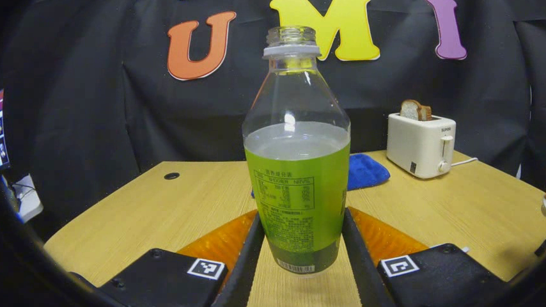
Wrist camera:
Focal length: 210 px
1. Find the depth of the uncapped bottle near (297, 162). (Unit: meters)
It's 0.089 meters away.
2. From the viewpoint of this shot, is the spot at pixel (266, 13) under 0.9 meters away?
yes
